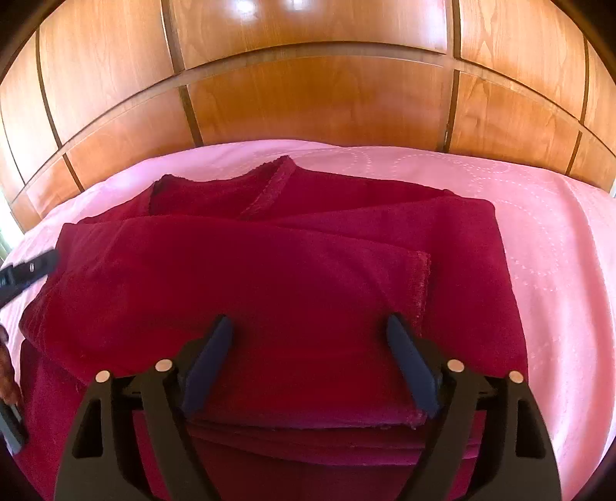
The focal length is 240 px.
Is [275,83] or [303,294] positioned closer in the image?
[303,294]

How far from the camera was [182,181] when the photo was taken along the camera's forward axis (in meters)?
0.203

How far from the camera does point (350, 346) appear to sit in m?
0.092

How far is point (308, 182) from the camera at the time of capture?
0.167 metres

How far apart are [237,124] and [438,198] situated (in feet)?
0.941

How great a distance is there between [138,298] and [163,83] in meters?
0.329

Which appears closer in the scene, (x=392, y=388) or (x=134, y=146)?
(x=392, y=388)

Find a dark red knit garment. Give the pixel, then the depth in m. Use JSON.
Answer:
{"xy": [270, 277], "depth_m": 0.110}

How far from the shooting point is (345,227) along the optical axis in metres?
0.123

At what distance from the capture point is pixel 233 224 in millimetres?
124

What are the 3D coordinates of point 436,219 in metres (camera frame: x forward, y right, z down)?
(0.127, 0.078, -0.023)

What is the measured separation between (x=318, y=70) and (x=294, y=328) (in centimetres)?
29.9

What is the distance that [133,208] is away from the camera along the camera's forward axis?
184 mm

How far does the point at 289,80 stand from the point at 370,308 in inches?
11.57

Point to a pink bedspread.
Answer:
(547, 246)

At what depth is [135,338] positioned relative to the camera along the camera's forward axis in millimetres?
94

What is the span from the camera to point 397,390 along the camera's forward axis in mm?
76

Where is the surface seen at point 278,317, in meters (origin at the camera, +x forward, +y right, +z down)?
(0.102, -0.012, 0.026)

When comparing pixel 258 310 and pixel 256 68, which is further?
pixel 256 68
